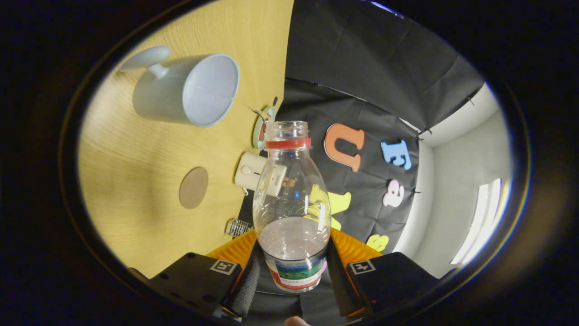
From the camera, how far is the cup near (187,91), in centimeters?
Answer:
I'd estimate 8.0 centimeters.
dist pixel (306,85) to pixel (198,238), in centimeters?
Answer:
Best guess: 117.1 centimeters.
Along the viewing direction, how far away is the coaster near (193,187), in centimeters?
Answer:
Looks like 29.5 centimeters.
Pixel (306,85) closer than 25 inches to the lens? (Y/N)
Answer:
N
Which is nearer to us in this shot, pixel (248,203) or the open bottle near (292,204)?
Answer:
the open bottle near (292,204)
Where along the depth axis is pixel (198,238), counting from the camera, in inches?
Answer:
Looks like 13.8 inches.
